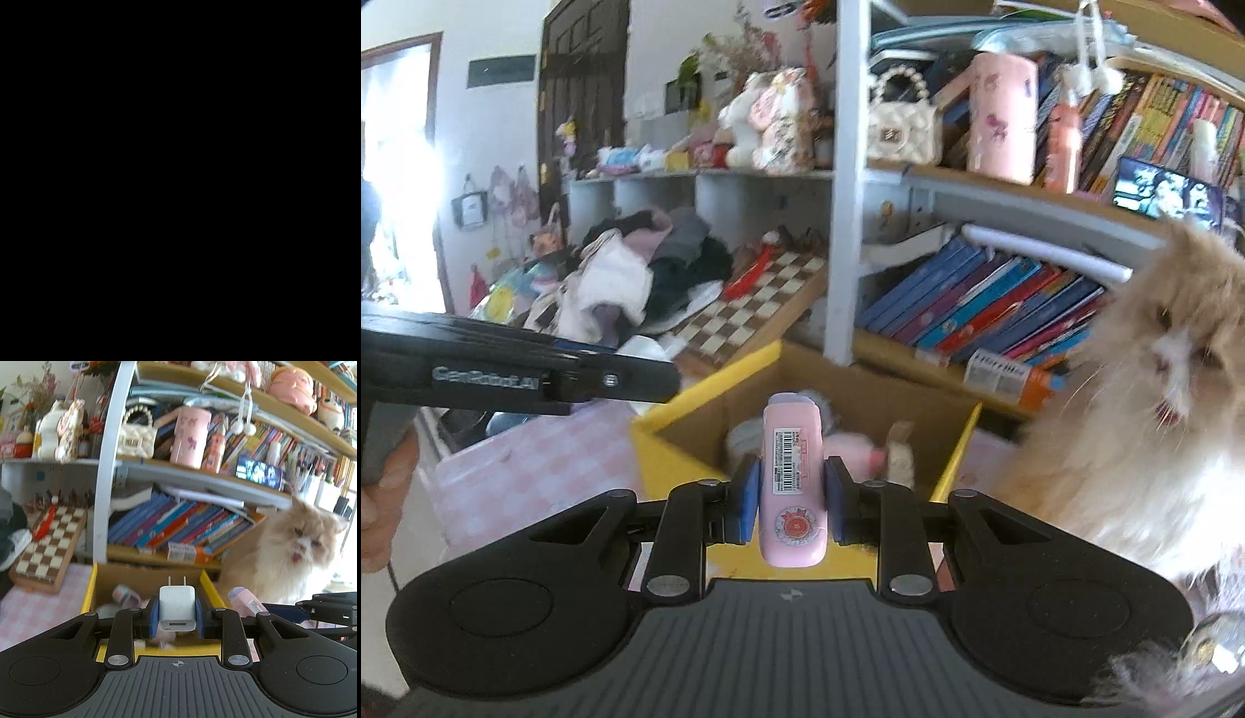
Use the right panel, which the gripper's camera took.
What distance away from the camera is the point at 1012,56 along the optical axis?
12.74 inches

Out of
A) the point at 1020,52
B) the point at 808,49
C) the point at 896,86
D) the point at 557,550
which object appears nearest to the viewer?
the point at 557,550

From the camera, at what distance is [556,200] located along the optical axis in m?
1.935

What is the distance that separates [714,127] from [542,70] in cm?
202.3

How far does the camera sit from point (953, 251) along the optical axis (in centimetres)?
55.9

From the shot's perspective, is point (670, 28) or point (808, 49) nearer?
point (808, 49)

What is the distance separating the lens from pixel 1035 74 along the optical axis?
34.3 cm

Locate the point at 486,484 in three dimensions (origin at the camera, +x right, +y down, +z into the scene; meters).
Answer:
(-0.360, 0.137, 0.378)

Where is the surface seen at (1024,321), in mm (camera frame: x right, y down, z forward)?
(334, -66, 517)

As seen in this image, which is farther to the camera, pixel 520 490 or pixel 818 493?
pixel 520 490

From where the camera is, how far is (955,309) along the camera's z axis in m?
0.582

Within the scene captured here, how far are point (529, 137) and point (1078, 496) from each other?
281.0cm

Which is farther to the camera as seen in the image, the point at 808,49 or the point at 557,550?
the point at 808,49

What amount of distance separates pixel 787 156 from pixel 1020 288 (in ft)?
1.319

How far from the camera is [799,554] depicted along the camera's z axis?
0.384 feet

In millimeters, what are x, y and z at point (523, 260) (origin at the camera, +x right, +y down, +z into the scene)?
(-1622, -658, 2081)

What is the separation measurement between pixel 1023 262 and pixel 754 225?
660mm

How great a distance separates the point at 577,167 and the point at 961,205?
1792 millimetres

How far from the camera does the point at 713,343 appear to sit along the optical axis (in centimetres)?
60.4

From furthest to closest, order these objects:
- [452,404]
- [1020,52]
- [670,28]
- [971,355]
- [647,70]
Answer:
[647,70] → [670,28] → [971,355] → [1020,52] → [452,404]

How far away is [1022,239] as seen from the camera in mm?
391

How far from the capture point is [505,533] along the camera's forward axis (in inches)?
12.78

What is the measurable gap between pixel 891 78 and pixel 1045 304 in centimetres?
38.5
